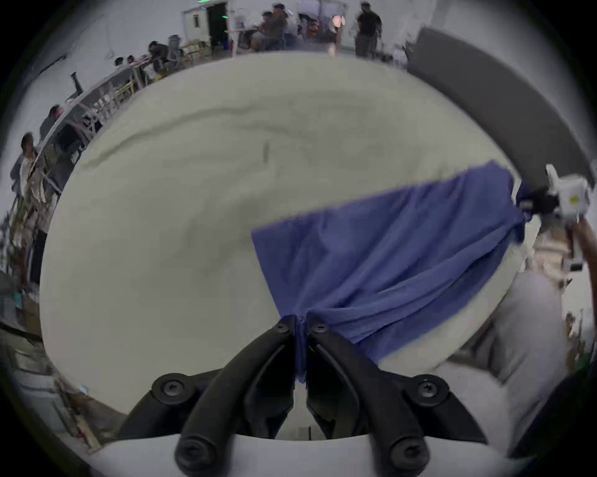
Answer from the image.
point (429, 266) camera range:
7 inches.
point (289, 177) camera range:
8 inches.
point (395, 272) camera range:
7 inches.
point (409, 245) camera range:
7 inches.
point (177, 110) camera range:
12 inches.
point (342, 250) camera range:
7 inches.
